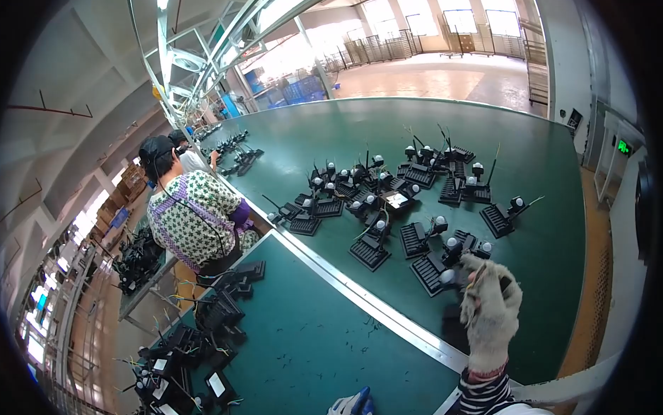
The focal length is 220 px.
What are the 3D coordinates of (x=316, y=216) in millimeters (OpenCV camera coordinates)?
(-52, 33, 763)

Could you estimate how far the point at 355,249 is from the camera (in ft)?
1.985

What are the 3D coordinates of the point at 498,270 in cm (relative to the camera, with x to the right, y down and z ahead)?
(19.4, 7.2, 18.8)

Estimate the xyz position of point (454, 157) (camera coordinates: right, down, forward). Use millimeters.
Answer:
(466, -189, 715)

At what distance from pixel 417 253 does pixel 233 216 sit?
72.1 centimetres

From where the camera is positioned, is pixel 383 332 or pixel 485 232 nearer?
pixel 383 332

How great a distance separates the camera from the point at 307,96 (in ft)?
15.369

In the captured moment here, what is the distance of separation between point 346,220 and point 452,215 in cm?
34.9

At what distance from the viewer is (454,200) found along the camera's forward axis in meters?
0.601

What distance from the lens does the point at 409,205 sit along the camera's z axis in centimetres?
68.9

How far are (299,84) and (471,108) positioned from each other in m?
4.242

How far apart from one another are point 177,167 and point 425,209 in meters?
0.966

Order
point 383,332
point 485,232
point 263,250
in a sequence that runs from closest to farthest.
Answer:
point 383,332 < point 485,232 < point 263,250

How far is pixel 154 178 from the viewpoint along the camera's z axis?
26.55 inches

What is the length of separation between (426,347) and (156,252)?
146.2 centimetres

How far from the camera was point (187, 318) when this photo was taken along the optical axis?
533mm

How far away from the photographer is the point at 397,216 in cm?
67.5

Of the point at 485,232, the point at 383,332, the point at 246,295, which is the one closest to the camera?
the point at 383,332

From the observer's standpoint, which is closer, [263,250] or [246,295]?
[246,295]

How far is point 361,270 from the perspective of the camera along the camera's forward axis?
56.7 cm

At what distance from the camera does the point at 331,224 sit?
74.5 cm

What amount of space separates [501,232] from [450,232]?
0.514 ft

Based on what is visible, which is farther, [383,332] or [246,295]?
[246,295]
